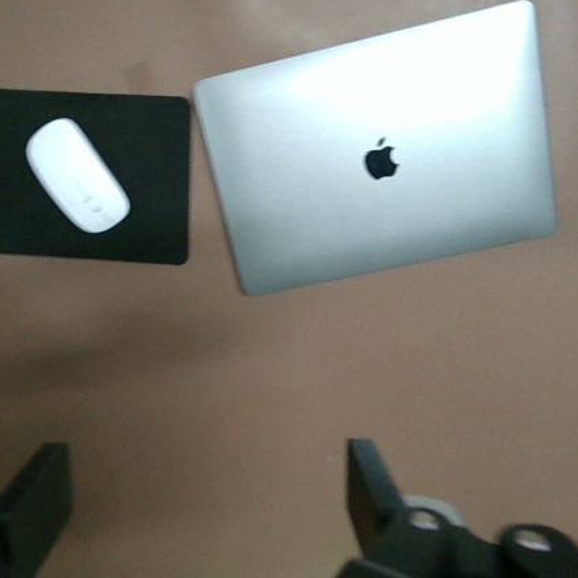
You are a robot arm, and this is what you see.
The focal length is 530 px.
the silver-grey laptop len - 30.3 centimetres
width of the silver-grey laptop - 21.0 centimetres
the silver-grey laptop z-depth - 48.3 centimetres
